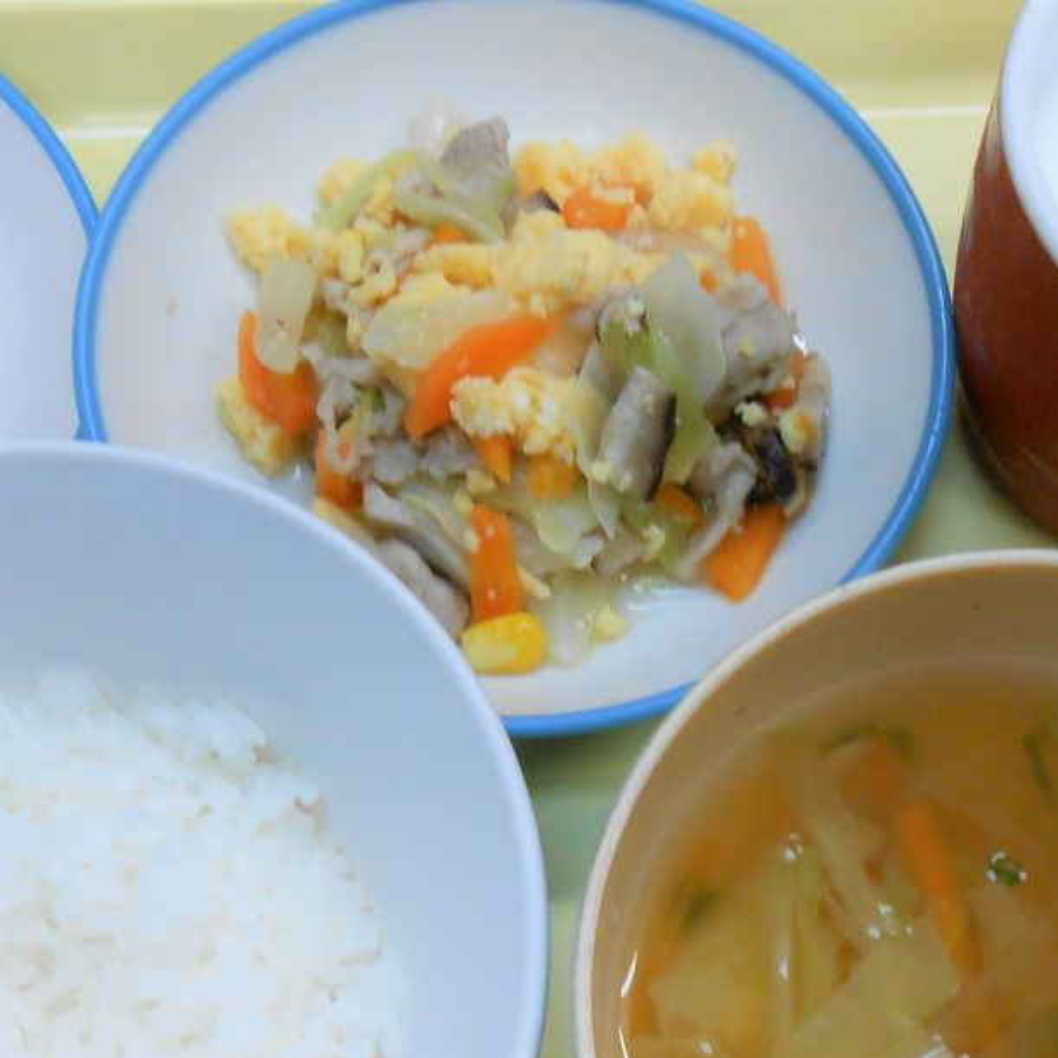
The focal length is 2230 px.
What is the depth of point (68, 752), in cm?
28.8
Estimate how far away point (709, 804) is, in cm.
27.4
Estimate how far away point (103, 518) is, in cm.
27.5
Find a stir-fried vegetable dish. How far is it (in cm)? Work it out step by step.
Pixel: (530, 380)
Opposite edges: (234, 245), (811, 478)
Span in the image = sqrt((811 - 234)**2 + (478 - 245)**2) = 622 px
Actual span ~ 9.0 cm
Depth = focal length * actual span / span in the image = 2230 * 9.0 / 622 = 32.3 cm
